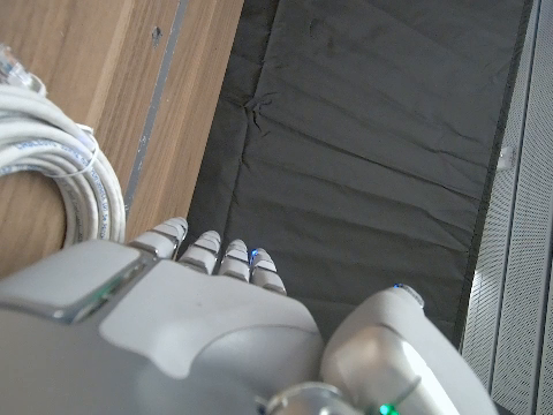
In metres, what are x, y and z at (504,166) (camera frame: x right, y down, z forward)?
(1.430, -0.236, 1.583)

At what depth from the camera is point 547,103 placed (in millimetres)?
1432

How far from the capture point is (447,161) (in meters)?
0.772

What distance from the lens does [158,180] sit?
31.2cm

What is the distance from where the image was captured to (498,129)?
80.7cm

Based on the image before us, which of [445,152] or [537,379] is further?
[537,379]

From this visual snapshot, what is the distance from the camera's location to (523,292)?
4.192 feet

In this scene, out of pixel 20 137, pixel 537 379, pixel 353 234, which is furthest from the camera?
pixel 537 379

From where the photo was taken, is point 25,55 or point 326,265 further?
point 326,265

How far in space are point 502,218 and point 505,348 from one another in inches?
26.37

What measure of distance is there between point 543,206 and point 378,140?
49.46 inches

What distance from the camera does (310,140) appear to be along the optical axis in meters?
0.671

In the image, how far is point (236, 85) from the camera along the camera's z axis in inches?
24.51

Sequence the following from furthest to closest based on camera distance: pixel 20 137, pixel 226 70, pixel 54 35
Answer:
pixel 226 70 → pixel 54 35 → pixel 20 137

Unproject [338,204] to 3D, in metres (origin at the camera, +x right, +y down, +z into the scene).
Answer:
(0.167, -0.007, 0.685)

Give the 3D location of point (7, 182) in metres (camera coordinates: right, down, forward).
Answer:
(-0.129, -0.011, 0.125)

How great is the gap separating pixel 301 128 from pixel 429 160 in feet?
1.341

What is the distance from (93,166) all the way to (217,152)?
463 millimetres

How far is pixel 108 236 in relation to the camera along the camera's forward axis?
178 mm

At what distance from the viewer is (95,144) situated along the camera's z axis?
0.144 meters

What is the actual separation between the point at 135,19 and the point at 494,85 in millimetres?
1032

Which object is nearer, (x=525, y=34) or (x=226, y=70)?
(x=226, y=70)

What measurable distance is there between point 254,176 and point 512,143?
5.932 feet
